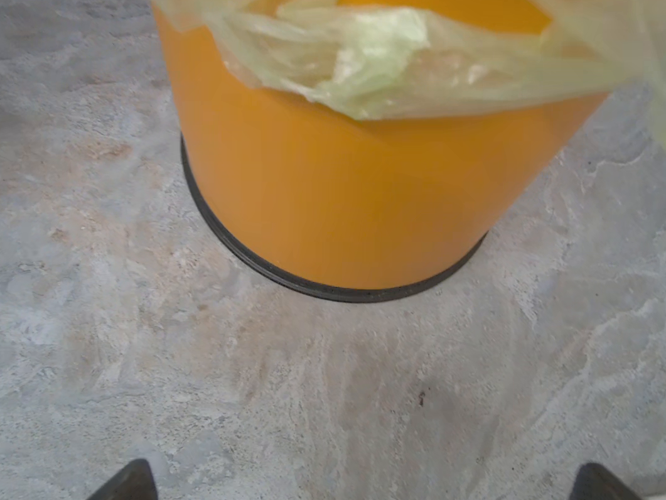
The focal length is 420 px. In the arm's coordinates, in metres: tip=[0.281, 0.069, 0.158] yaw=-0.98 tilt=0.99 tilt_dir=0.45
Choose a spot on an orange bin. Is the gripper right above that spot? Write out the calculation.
Orange bin: at (354, 210)
Where the gripper would land: (309, 489)
Gap right in the picture: about 0.003 m
Gap up in the picture: about 0.096 m
Picture right, in the arm's axes = (cos(yaw), sin(yaw)) = (cos(-0.98), sin(-0.98)) = (0.557, -0.830)
Picture up, in the arm's axes = (-sin(yaw), cos(yaw)) = (0.830, 0.557)
Move = gap right * picture right + gap up * picture up = 0.003 * (0.557, -0.830) + 0.096 * (0.830, 0.557) = (0.081, 0.051) m
New position = tip + move = (0.281, 0.069) + (0.081, 0.051) = (0.362, 0.120) m
Distance to move = sqrt(0.081^2 + 0.051^2) = 0.096 m
Lined up (within 0.02 m)? 0.096 >= 0.02, so no
